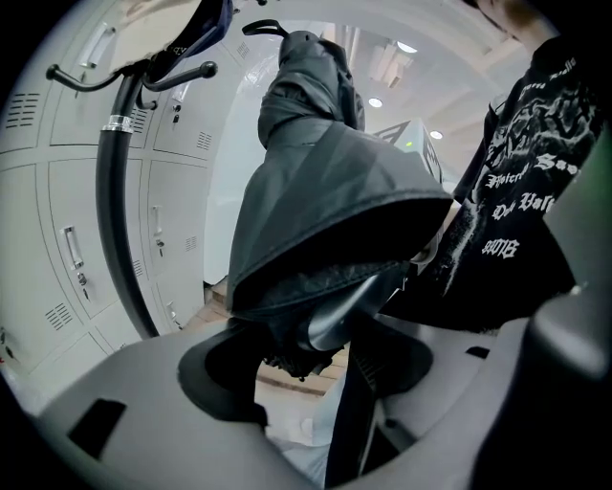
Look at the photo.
### Give me the range from the camera to point [191, 275]. (in centimeters) A rough figure will do.
61 cm

### From where this photo was taken, how far away is point [178, 306] (centimeters)? A rough figure will do.
54 cm

### Please report how much more distance separates the camera from point [219, 127] than from point [189, 144]. (in centimeters) A rough figure will do.
8 cm

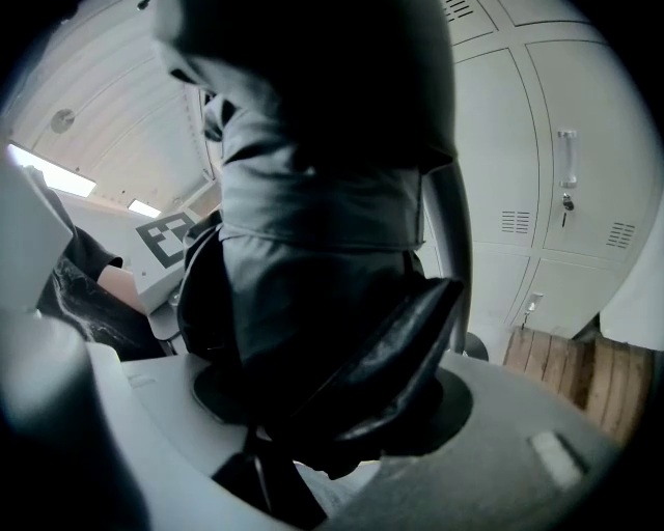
### Give me the range from the camera to point [470, 332]. (in centimeters) A rough figure will do.
55 cm

### From where this photo was taken, how far away is point [448, 194] (centimeters)? A rough figure will do.
13 cm

